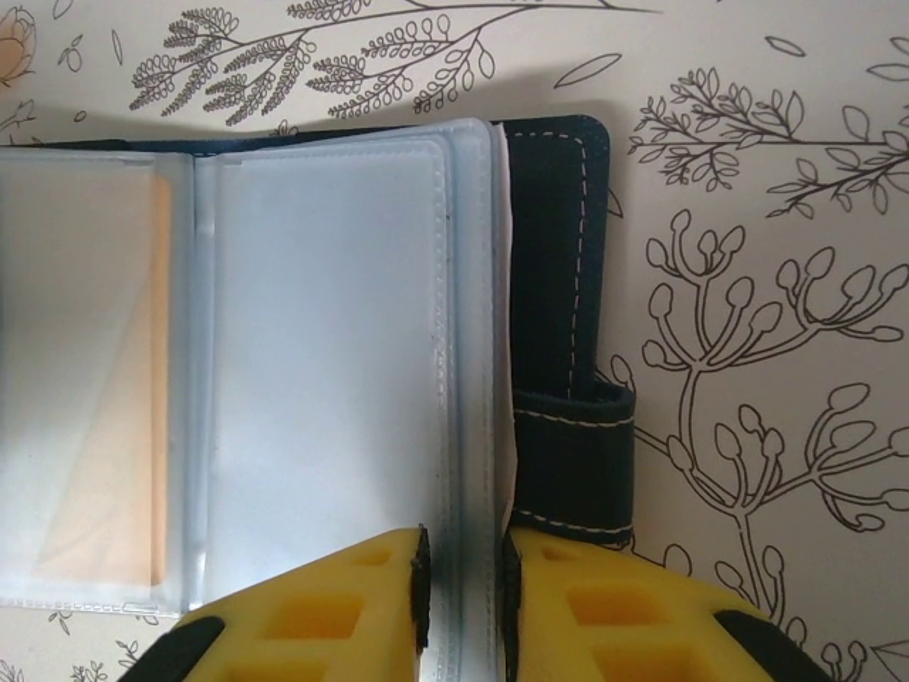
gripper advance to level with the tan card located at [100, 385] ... 3.3 cm
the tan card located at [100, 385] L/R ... Left
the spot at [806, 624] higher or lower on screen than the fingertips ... Lower
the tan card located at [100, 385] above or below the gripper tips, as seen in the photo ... Above
